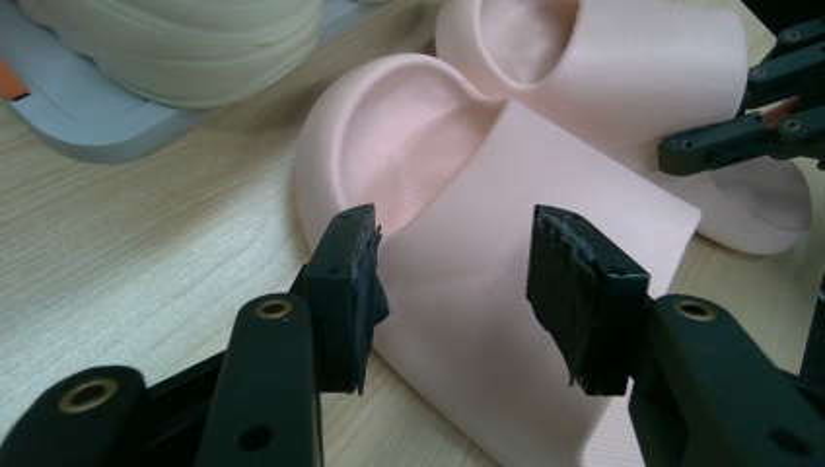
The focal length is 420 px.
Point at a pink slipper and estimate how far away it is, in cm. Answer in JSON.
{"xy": [430, 150], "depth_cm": 18.1}
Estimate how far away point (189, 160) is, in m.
0.162
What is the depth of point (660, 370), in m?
0.066
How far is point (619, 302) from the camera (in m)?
0.072
